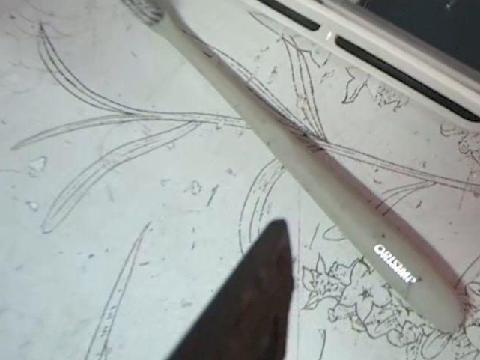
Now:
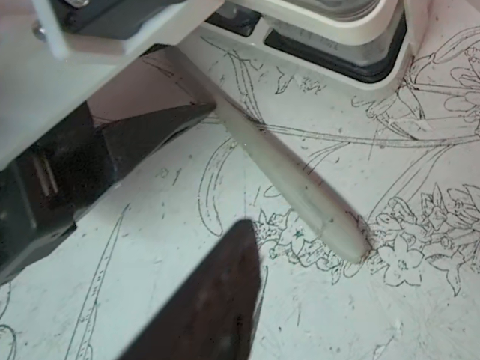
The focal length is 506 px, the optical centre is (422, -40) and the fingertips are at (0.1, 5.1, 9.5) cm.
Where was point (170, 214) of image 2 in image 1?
[203, 244]
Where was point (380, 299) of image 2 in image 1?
out of view
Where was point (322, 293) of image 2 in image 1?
out of view
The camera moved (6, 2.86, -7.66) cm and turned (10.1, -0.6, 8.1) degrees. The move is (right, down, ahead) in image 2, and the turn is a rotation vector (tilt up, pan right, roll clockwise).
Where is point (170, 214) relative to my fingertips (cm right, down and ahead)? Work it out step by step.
In image 1: (203, 244)
Lens distortion: small
Corrected for the turn = (203, 244) rotated by (-10.1, 0.6, -8.1) degrees = (235, 407)
Shift in y = 407 − 214 = 193 px
Pixels from centre = 407 − (-40) = 447 px
Depth = (focal length × move down − pixels from centre × move ahead) / shift = (506 × 2.86 − 447 × (-7.66)) / 193 = (1447.16 − (-3424.02)) / 193 = 4871.18 / 193 = 25.2 cm
Right of the camera ≈ -12.5 cm
Down from the camera ≈ 11.8 cm
From the fingertips = (right, down, depth) − fingertips = (-12.5, 11.8, 25.2) − (0.1, 5.1, 9.5) = (-12.6, 6.7, 15.7) cm
Between the fingers? no
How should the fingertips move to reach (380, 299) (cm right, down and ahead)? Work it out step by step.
In image 1: out of view, so can't triangulate
Depth ≈ 23.3 cm
Right of the camera ≈ -2.0 cm
Down from the camera ≈ 14.6 cm
From the fingertips = (right, down, depth) − fingertips = (-2.0, 14.6, 23.3) − (0.1, 5.1, 9.5) = (-2.1, 9.5, 13.8) cm
Between the fingers? no
